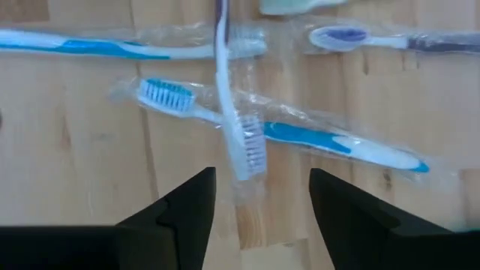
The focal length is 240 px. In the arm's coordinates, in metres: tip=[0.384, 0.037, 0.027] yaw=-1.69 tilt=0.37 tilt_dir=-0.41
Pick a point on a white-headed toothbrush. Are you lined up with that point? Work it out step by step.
White-headed toothbrush: at (239, 142)
Spot straight below the gripper: (251, 167)
Offset right in the image ≈ -0.007 m
Offset up in the image ≈ 0.014 m
Image right, in the arm's axes = (cos(yaw), sin(yaw)) = (cos(-1.69), sin(-1.69)) = (-0.119, -0.993)
Image up, in the arm's axes = (-sin(yaw), cos(yaw)) = (0.993, -0.119)
Move = offset right × image right + offset up × image up = -0.007 × (-0.119, -0.993) + 0.014 × (0.993, -0.119) = (0.015, 0.005) m
Goal = tip + move = (0.384, 0.037) + (0.015, 0.005) = (0.399, 0.042) m
Length of the move = √(0.015² + 0.005²) = 0.016 m
Lined up (within 0.02 m)? 0.016 < 0.02, so yes
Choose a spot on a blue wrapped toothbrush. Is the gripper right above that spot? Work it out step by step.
Blue wrapped toothbrush: at (301, 135)
Spot straight below the gripper: (251, 167)
Offset right in the image ≈ 0.030 m
Offset up in the image ≈ 0.019 m
Image right, in the arm's axes = (cos(yaw), sin(yaw)) = (cos(-1.69), sin(-1.69)) = (-0.119, -0.993)
Image up, in the arm's axes = (-sin(yaw), cos(yaw)) = (0.993, -0.119)
Move = offset right × image right + offset up × image up = 0.030 × (-0.119, -0.993) + 0.019 × (0.993, -0.119) = (0.015, -0.032) m
Goal = tip + move = (0.384, 0.037) + (0.015, -0.032) = (0.399, 0.005) m
Length of the move = √(0.015² + (-0.032)²) = 0.035 m
Lined up (within 0.02 m)? 0.035 ≥ 0.02, so no
